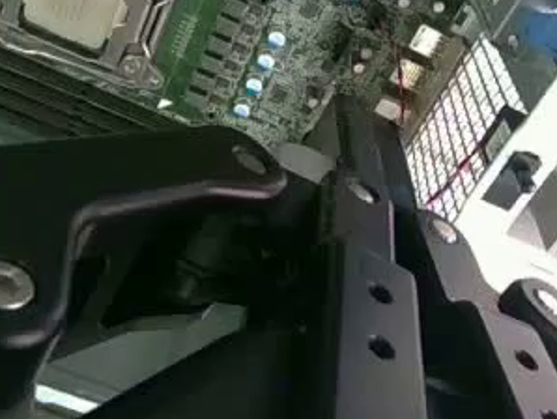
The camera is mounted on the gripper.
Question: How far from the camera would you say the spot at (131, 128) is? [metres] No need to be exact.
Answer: Roughly 0.38 m.

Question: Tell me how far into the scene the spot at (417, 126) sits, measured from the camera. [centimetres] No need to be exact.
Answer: Depth: 33 cm.

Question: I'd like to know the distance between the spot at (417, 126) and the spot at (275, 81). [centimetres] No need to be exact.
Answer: Around 7 cm, point to point.

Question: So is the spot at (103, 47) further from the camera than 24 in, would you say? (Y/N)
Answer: N

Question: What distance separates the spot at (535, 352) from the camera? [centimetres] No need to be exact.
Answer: Approximately 10 cm.

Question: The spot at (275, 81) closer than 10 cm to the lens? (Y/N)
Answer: N

